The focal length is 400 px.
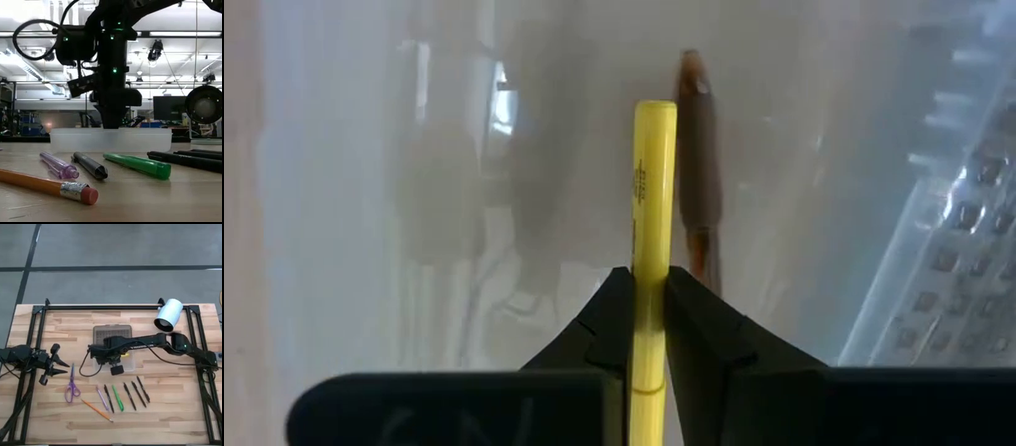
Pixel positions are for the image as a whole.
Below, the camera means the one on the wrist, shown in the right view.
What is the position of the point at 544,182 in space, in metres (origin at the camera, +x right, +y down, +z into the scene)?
(-0.022, -0.012, 0.115)

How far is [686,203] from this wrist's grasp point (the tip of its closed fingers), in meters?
0.03

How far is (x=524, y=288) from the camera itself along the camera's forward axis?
0.13 meters

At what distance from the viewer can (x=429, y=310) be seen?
4.83 inches

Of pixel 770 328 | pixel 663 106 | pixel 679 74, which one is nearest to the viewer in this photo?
pixel 663 106

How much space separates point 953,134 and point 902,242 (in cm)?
4.0

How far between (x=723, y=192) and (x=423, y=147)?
87 mm

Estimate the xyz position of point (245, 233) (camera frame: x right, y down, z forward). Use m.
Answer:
(-0.098, 0.003, 0.104)

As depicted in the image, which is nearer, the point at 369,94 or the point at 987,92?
the point at 369,94

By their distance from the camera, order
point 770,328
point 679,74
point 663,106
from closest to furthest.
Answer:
point 663,106, point 679,74, point 770,328

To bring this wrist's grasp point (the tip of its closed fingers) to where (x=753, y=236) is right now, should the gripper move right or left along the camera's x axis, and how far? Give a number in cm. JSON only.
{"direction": "right", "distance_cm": 3.4}

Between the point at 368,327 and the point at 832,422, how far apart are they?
12.6 cm

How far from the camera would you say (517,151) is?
0.362ft

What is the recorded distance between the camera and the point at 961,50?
0.12 metres

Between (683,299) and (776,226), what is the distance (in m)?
0.07

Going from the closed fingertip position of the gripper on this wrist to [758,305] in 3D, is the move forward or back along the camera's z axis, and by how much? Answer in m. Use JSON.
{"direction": "forward", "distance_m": 0.038}

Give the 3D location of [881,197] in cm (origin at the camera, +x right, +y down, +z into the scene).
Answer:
(9.0, -0.9, 13.9)

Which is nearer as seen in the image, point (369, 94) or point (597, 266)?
point (369, 94)

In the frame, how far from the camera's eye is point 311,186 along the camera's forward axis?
0.337ft

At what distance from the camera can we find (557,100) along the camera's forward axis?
0.11 meters

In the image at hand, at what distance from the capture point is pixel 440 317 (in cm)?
12.4

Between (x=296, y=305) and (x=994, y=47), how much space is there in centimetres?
22.3

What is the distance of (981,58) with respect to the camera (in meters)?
0.13

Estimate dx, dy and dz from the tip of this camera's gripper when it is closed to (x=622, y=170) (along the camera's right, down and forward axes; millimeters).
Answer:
(-10, -34, 9)

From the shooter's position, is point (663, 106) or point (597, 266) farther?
point (597, 266)

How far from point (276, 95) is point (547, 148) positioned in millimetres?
64

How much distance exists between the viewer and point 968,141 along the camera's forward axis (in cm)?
13.7
